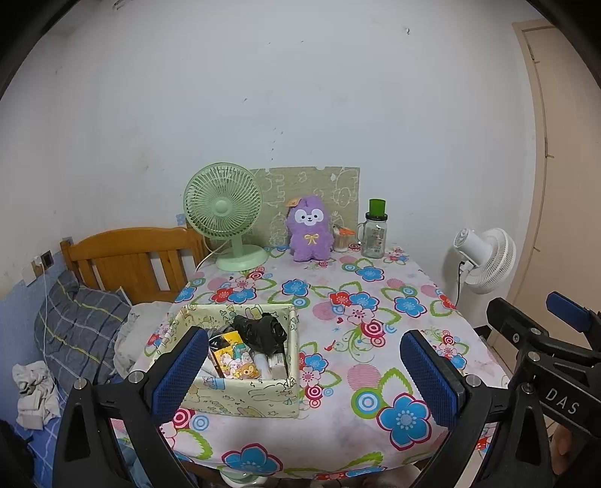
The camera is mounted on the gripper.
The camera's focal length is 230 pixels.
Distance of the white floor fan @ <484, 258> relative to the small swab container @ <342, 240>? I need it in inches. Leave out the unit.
23.2

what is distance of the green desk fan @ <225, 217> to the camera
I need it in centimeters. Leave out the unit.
57.3

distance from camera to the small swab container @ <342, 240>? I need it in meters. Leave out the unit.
0.770

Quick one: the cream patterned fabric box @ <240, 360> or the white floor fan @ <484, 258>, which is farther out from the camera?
white floor fan

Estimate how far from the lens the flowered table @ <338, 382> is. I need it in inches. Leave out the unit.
13.0

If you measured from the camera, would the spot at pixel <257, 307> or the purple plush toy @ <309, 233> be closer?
spot at pixel <257, 307>

